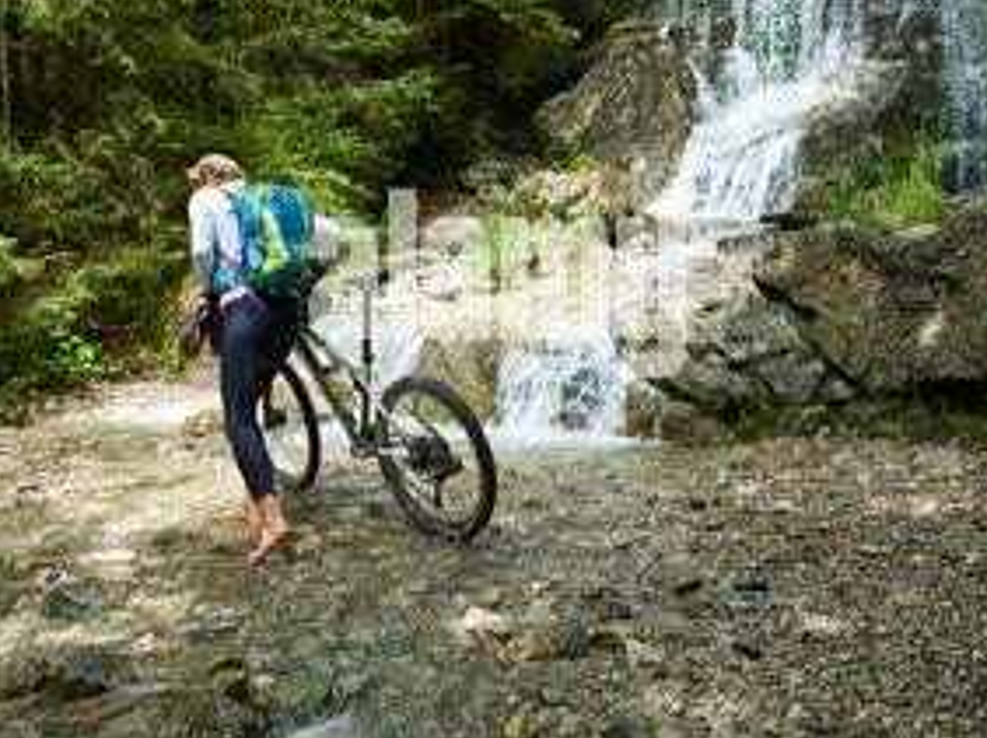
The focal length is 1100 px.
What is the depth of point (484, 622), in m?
4.633
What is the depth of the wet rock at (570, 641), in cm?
434.4
